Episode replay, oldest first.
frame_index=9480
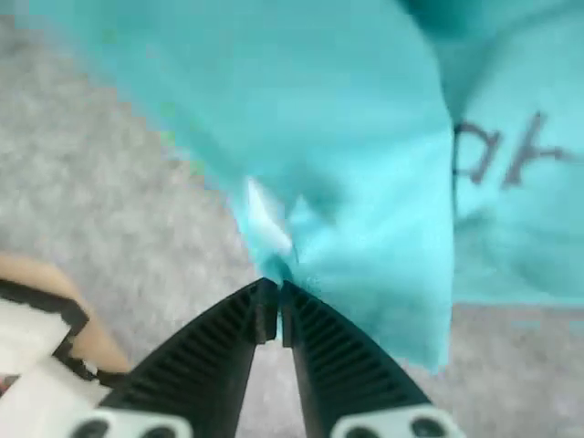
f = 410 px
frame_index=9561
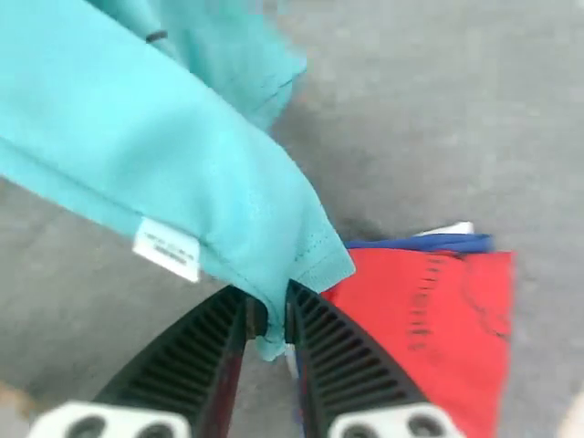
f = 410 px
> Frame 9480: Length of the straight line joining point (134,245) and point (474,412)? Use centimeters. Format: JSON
{"value_cm": 15.4}
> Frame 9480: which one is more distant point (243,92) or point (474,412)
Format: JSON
{"value": "point (474,412)"}
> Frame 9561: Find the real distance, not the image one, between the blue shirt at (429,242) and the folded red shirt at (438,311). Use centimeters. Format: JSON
{"value_cm": 5.2}
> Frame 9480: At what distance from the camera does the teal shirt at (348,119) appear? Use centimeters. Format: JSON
{"value_cm": 10.8}
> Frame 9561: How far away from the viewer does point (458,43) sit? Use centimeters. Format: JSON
{"value_cm": 34.6}
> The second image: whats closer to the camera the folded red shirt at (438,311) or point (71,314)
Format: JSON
{"value": "point (71,314)"}
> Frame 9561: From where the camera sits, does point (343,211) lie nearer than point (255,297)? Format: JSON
{"value": false}
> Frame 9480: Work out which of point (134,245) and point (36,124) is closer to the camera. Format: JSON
{"value": "point (36,124)"}
